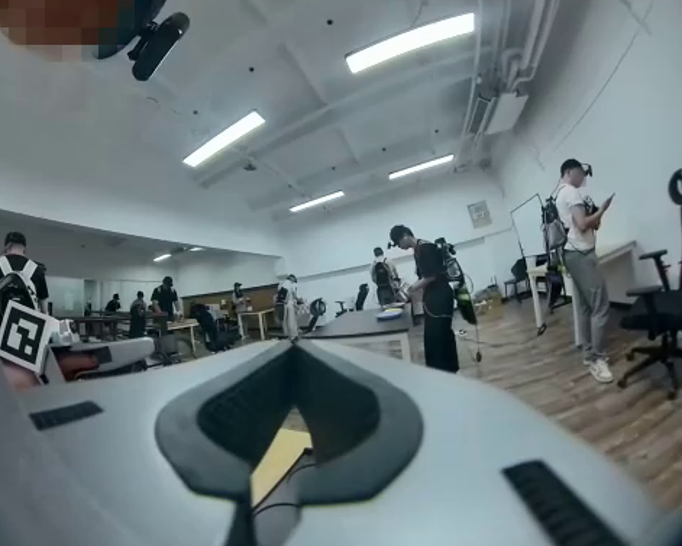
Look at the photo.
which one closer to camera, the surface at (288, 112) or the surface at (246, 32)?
The surface at (246, 32).
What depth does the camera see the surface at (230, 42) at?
Approximately 4.2 ft.
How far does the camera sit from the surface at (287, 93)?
Approximately 7.1 ft.
